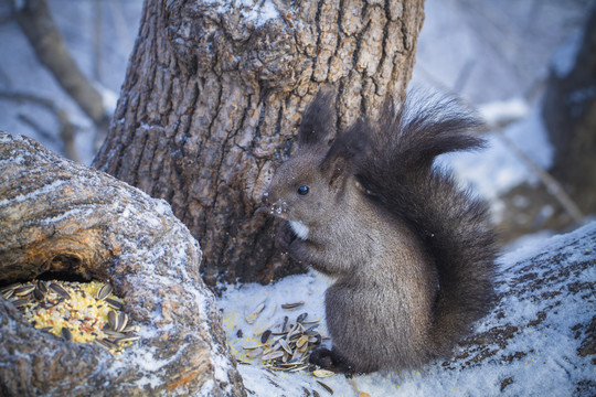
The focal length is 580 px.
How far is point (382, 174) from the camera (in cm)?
40.3
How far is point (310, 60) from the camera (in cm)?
41.9
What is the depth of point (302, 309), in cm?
46.2
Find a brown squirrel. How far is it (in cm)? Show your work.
Position in the image: (387, 232)
Edge pixels: (328, 93), (414, 366)
Apparent span = √((414 - 328)² + (366 - 93)²) = 286 px
Actual span ≈ 20.0 cm
Distance from the camera = focal length × actual span / apparent span = 580 × 20.0 / 286 = 40.6 cm
